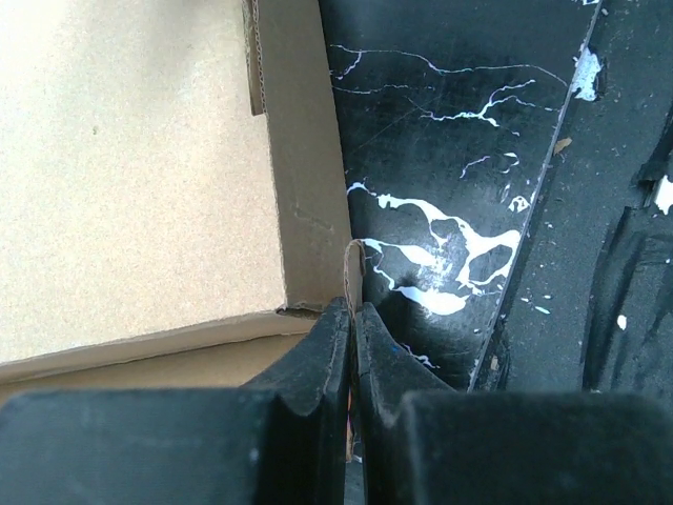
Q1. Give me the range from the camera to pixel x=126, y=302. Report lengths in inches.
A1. 5.8 inches

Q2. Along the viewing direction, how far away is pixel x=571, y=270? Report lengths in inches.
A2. 6.4 inches

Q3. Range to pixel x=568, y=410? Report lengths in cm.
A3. 3.2 centimeters

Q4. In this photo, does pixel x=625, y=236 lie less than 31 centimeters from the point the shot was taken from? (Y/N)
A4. Y

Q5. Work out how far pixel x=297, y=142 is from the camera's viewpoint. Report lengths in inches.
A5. 6.1 inches

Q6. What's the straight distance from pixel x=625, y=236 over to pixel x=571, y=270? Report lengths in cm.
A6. 2.2 centimeters

